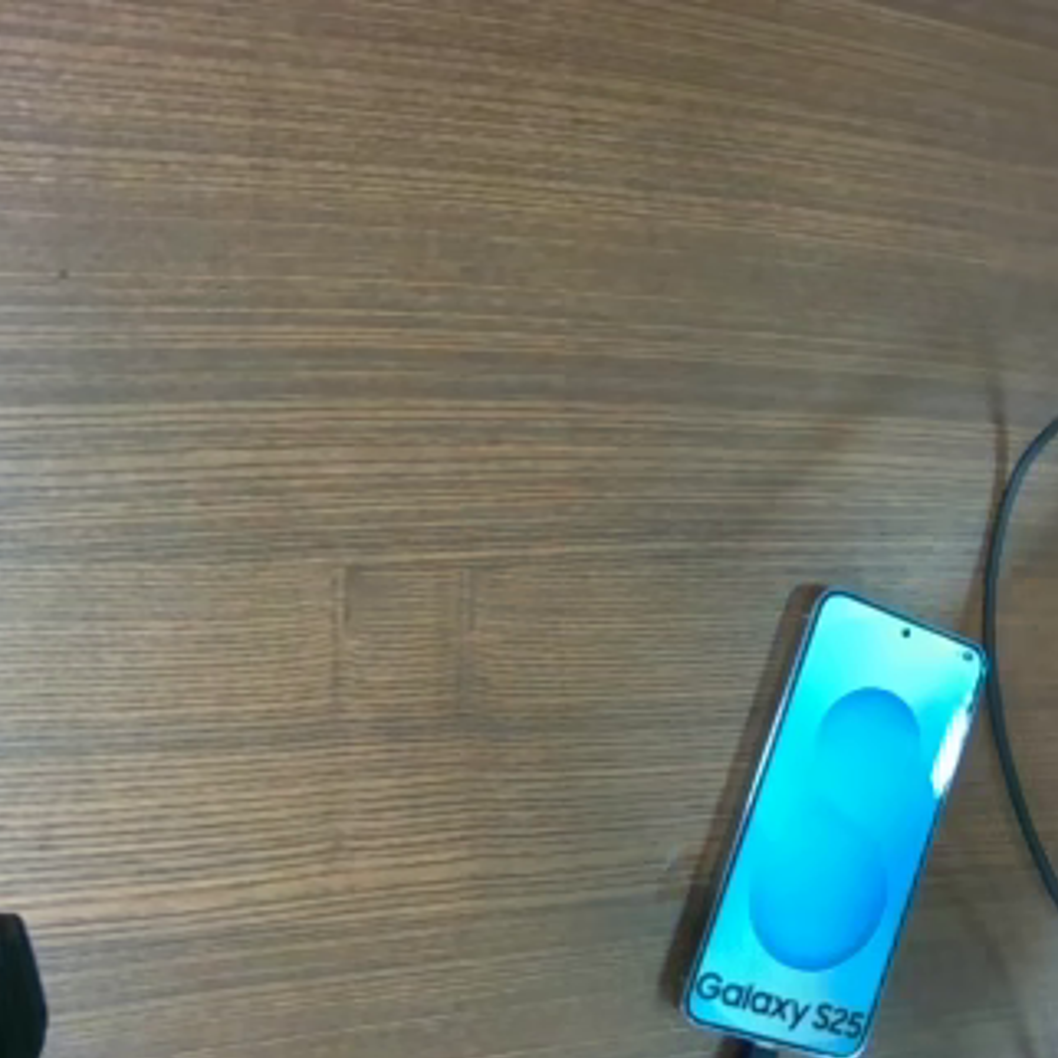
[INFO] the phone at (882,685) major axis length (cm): 14
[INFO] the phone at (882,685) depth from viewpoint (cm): 35
